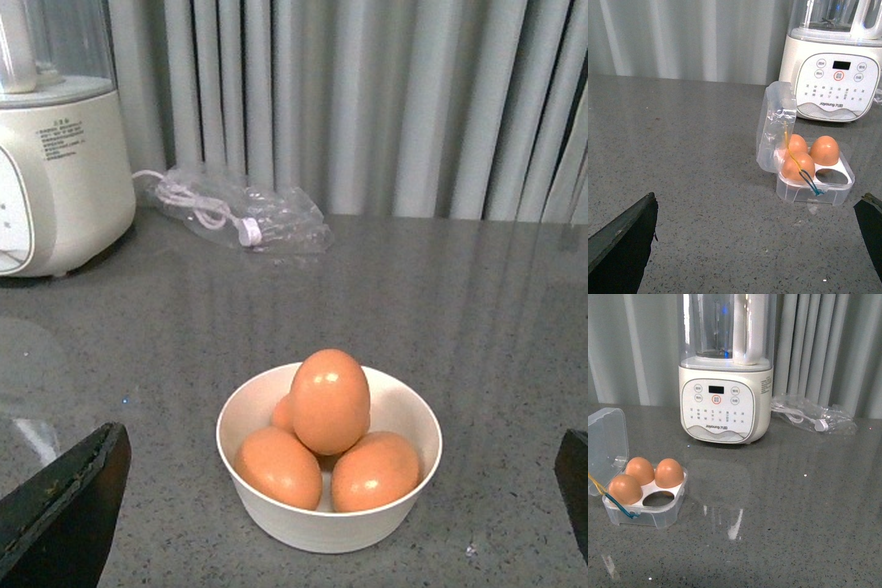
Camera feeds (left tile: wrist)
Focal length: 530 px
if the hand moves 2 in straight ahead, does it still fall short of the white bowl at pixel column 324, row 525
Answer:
Yep.
